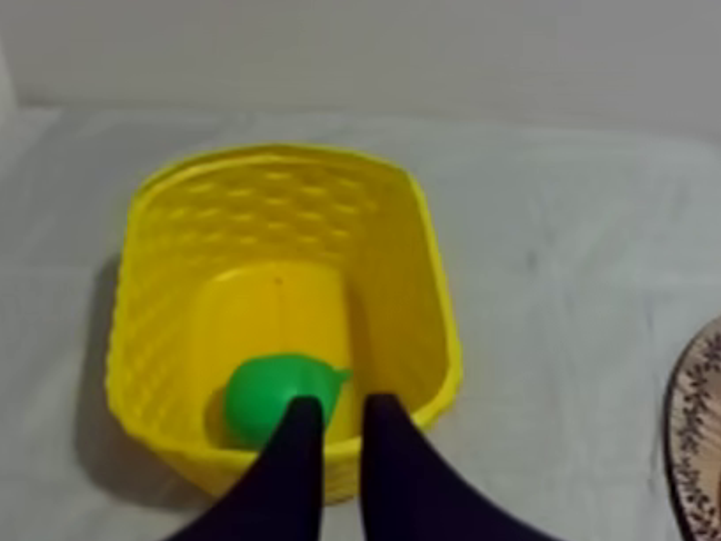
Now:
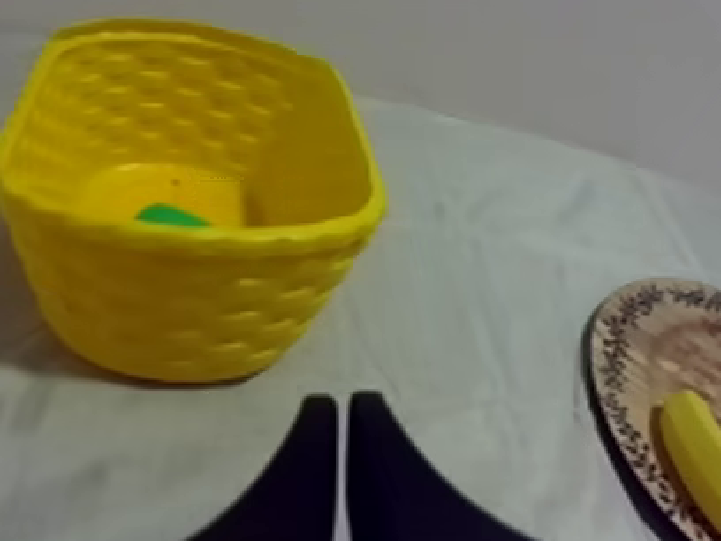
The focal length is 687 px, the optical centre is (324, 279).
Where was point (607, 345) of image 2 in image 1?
[687, 401]
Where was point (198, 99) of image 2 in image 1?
[286, 205]
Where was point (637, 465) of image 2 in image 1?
[700, 533]
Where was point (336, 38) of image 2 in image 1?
[417, 69]
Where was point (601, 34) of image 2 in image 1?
[687, 27]
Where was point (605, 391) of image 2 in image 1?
[679, 456]
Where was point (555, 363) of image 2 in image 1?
[636, 427]
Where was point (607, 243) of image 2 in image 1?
[699, 262]
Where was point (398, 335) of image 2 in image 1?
[490, 422]
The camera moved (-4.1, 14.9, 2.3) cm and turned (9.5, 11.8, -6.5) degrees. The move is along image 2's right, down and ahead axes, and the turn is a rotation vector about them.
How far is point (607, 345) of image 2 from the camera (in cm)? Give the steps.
Match in image 1: (687, 401)
Lens distortion: too large to triangulate
Depth ≈ 45.8 cm
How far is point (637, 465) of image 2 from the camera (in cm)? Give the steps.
Match in image 1: (700, 533)
Lens distortion: too large to triangulate
Depth ≈ 37.4 cm
